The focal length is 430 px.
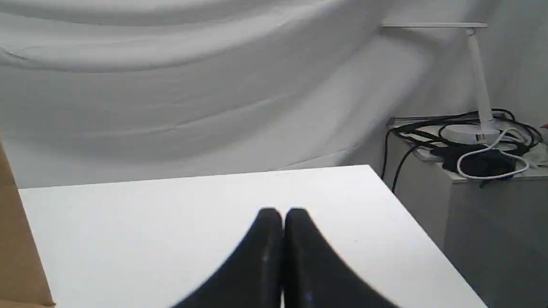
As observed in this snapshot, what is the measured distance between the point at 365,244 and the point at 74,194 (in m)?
0.412

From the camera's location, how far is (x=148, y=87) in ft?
3.290

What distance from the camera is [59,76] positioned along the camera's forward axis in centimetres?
95.0

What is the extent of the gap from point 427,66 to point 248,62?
494 mm

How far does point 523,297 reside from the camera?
107.3 cm

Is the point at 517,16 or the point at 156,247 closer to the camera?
the point at 156,247

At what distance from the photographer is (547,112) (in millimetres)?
1187

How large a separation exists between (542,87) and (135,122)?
108.4cm

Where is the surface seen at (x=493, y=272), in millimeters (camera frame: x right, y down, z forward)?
(517, 277, 1031)

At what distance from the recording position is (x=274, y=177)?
0.666m

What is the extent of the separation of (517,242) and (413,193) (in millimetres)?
250

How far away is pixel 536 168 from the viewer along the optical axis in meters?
0.966

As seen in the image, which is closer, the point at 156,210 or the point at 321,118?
the point at 156,210

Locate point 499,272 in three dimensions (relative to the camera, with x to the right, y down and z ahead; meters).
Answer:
(0.531, 0.279, 1.033)

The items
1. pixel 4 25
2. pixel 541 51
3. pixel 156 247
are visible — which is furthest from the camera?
pixel 541 51

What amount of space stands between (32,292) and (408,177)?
90.3cm

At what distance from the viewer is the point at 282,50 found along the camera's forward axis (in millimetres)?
1023

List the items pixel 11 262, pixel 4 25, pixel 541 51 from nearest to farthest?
pixel 11 262 < pixel 4 25 < pixel 541 51

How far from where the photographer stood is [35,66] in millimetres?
932

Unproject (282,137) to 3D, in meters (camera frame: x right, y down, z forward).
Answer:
(0.022, -0.046, 1.168)

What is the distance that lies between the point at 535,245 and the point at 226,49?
2.791ft

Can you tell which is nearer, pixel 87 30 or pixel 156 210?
pixel 156 210

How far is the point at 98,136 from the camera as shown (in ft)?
3.456
